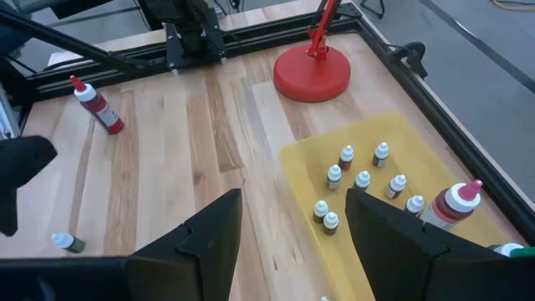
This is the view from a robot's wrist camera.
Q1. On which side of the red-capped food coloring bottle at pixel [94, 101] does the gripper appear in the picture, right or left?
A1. right

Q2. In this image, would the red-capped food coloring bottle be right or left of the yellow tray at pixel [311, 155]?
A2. left

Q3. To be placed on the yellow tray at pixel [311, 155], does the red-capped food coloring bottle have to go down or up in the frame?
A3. down

